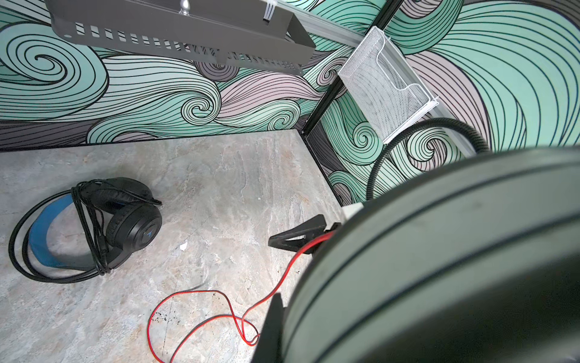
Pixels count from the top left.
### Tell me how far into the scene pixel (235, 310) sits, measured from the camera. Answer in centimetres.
~47.9 centimetres.

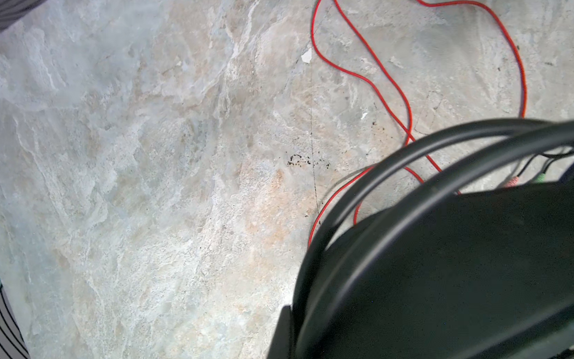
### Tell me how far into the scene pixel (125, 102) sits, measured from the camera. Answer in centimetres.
~36.8 centimetres.

